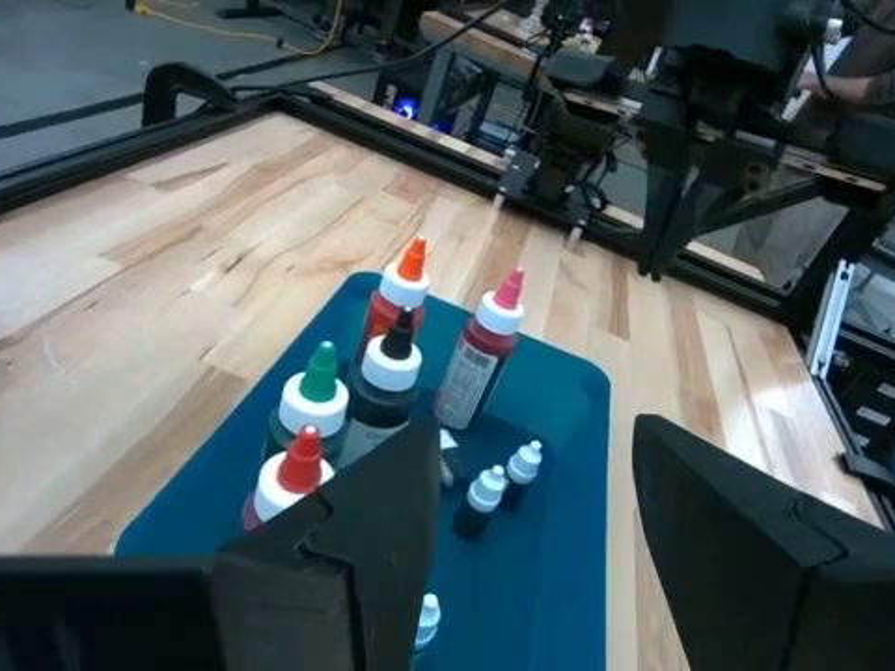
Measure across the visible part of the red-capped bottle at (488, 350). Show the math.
Physical span ≈ 3.1 cm
Opposite edges: (461, 335), (505, 359)
Apparent span = √((505 − 461)² + (359 − 335)²) = 50 px
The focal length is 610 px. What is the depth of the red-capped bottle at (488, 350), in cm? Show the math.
Distance from the camera = focal length × physical span / apparent span = 610 × 3.1 / 50 = 37.8 cm
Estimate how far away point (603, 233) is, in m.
0.782
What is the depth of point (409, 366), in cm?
29.5
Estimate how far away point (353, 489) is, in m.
0.075
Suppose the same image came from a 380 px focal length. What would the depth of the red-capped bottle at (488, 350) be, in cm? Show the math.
Distance from the camera = focal length × physical span / apparent span = 380 × 3.1 / 50 = 23.6 cm
